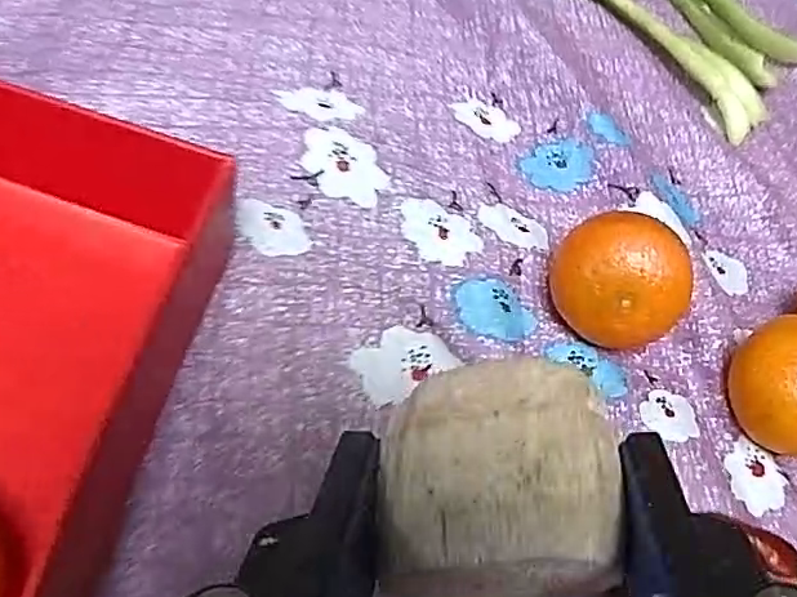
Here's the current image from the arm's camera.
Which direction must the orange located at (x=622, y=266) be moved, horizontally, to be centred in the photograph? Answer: Left
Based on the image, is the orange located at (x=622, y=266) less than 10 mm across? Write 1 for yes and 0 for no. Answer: 0
